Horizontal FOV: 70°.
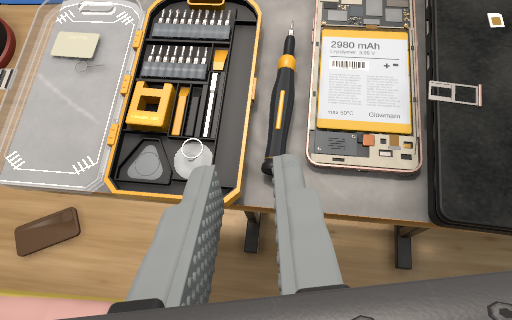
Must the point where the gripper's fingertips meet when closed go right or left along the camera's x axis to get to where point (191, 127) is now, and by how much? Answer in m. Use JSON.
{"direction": "left", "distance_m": 0.041}

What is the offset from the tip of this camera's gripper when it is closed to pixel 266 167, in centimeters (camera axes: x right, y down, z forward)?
(1.0, -0.4, 8.0)

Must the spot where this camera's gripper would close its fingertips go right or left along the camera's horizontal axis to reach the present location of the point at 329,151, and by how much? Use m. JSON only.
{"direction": "right", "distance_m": 0.053}

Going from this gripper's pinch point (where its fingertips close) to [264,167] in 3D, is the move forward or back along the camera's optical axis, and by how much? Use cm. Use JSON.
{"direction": "forward", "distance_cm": 8.1}

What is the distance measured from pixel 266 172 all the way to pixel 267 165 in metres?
0.010

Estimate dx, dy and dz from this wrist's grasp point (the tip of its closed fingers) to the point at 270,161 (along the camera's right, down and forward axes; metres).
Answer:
(0.013, -0.008, 0.081)

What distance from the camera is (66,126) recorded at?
27.1cm

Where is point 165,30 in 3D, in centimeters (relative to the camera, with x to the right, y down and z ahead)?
(-7.0, -10.0, 27.9)

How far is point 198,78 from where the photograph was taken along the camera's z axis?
26.2 centimetres

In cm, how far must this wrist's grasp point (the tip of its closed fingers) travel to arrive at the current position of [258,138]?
10.7

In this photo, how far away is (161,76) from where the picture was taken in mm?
265

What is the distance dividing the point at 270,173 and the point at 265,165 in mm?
11

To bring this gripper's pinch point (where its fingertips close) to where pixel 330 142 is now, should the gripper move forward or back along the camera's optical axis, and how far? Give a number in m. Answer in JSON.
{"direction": "forward", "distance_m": 0.093}

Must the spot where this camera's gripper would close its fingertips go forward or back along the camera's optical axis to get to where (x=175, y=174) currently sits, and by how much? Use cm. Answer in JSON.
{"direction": "forward", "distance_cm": 9.2}

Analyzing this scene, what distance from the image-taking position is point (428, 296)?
0.059 meters

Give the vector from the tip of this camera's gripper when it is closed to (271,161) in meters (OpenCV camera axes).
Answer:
(0.013, -0.008, 0.081)

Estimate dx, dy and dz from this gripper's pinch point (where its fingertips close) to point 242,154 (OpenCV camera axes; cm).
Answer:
(-0.5, -1.2, 8.7)

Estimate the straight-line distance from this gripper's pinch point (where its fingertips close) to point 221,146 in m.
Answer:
0.100

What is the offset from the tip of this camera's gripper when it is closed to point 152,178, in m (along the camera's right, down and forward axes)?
(-0.066, 0.004, 0.091)
